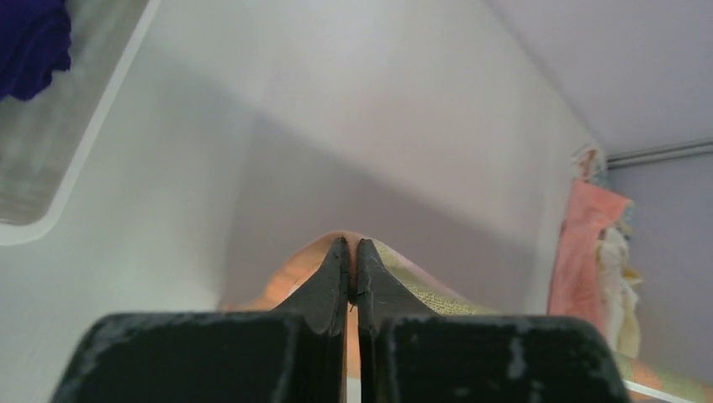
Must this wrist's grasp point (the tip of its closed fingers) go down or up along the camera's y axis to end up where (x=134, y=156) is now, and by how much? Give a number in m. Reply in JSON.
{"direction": "up", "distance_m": 0.053}

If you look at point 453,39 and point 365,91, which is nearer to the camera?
point 365,91

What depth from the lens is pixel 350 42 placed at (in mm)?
413

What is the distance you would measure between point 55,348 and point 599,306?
0.793 metres

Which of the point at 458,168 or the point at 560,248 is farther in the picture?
the point at 560,248

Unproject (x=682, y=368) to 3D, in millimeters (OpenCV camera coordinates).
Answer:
(634, 324, 702)

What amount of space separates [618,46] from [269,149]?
0.661m

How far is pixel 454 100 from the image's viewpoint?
20.78 inches

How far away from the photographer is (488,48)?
602 mm

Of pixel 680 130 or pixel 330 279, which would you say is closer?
pixel 330 279

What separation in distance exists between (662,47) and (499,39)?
0.901 feet

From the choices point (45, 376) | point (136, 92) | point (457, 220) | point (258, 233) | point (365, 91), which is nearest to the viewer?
point (45, 376)

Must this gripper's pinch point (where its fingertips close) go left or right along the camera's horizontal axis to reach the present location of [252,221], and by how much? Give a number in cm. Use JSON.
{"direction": "left", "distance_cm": 9.2}

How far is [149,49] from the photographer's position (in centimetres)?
28.4

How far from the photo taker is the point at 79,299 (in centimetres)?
23.9

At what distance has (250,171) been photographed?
1.066 feet

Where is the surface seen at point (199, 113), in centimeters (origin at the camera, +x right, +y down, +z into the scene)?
(-13.4, -7.5, 30.3)

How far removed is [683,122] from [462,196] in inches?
24.21

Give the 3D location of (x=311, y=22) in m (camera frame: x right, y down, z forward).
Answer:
(-0.050, -0.193, 0.383)

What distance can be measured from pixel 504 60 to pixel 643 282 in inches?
23.68

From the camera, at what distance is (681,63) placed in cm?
63.5

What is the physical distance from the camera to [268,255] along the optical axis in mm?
328

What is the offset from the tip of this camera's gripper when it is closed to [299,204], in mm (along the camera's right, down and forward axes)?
(-56, -16, 203)

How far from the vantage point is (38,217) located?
9.08 inches

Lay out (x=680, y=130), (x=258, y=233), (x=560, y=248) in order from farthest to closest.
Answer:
(x=680, y=130) → (x=560, y=248) → (x=258, y=233)

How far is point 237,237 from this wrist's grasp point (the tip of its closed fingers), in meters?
0.193

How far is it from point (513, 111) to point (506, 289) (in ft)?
1.010
